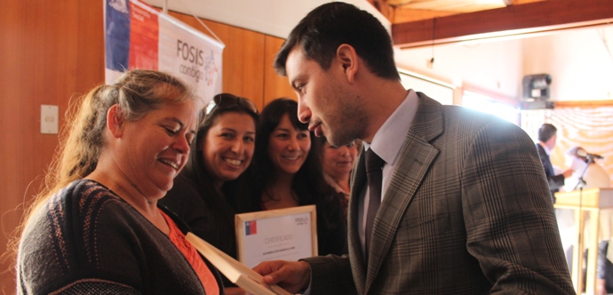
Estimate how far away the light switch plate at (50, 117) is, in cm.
228.9
